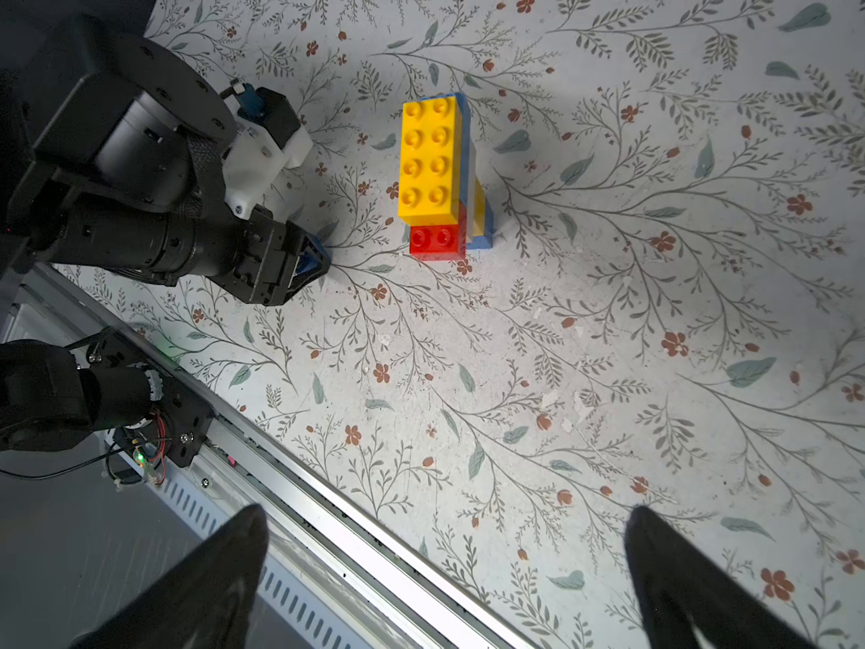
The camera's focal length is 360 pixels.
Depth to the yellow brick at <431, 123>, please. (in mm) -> Around 208 mm.
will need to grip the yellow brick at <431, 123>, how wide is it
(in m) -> My estimate is 0.034 m.
